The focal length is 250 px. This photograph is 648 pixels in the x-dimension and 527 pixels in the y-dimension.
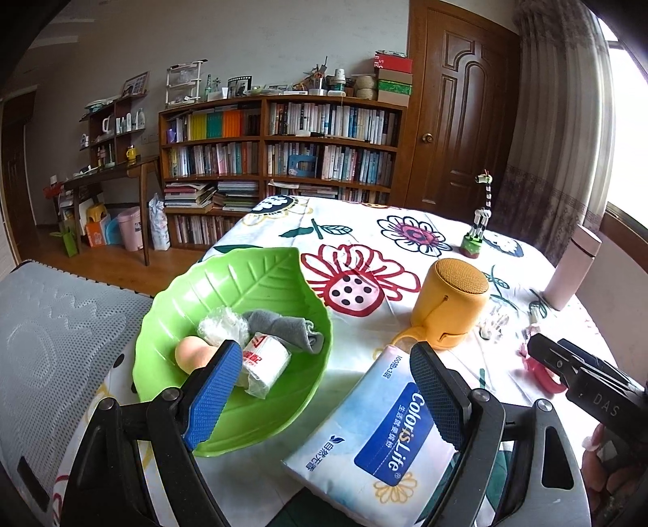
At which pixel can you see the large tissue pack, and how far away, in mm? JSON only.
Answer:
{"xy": [377, 438], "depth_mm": 123}

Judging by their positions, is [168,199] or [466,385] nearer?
[466,385]

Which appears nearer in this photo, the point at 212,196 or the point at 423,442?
the point at 423,442

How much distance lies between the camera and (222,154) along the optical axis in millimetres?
1395

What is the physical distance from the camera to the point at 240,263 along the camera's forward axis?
293 mm

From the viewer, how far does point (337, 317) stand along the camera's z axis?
272mm

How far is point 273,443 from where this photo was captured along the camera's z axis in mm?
155

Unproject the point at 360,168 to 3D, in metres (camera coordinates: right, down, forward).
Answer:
(0.210, -0.639, 1.388)

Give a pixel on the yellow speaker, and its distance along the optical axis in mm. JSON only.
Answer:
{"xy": [450, 304], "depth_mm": 205}

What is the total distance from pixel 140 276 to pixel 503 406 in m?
1.894

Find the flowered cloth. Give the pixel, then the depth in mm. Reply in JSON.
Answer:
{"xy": [365, 227], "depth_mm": 465}

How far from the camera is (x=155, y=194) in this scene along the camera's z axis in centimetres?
148.8

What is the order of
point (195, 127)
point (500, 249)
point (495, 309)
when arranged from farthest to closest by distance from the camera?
point (195, 127) > point (500, 249) > point (495, 309)

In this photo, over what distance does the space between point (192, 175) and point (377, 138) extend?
1.247m

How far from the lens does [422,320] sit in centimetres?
23.6

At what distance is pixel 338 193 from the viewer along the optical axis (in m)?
1.471

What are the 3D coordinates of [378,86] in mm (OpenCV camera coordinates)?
(303, -1078, 1107)

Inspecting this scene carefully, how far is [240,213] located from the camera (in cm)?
153.3

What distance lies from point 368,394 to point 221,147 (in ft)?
5.501

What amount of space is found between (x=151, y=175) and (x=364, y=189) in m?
1.541
